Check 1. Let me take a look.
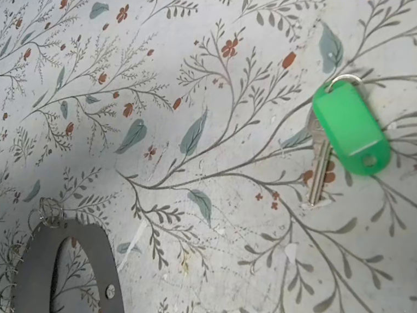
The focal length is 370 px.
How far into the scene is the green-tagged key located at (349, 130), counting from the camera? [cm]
17 cm.
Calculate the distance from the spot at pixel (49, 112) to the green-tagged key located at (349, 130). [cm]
30 cm.
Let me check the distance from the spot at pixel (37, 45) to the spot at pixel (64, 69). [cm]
8 cm.
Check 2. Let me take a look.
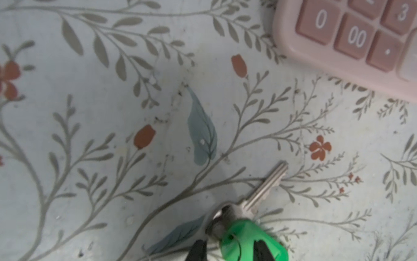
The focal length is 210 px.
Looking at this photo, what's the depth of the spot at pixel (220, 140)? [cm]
10 cm.
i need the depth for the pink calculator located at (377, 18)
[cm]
9 cm.
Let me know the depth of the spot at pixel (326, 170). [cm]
11 cm.
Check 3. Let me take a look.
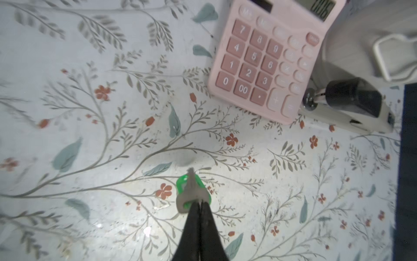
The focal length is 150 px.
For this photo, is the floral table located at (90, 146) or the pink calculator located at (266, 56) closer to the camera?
The floral table.
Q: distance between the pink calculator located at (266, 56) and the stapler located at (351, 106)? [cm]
10 cm.
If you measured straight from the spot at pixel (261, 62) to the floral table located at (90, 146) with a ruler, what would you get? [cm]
19 cm.
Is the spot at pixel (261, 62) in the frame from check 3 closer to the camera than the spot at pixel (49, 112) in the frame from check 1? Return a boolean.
True
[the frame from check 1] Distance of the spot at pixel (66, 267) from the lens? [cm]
28 cm.
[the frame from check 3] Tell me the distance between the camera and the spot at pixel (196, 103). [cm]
16 cm.
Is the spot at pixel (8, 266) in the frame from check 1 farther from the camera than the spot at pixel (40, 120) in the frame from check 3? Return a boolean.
True
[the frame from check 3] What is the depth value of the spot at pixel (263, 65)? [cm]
16 cm.
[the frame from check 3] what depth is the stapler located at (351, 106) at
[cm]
15 cm.
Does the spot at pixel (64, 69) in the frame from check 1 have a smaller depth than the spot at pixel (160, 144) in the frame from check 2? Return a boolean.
False
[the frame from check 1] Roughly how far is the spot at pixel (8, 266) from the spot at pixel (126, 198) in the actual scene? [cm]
15 cm.
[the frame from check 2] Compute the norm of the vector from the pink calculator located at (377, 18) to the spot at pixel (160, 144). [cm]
11 cm.
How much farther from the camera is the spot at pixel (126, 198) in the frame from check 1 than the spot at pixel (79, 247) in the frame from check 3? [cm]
13 cm.
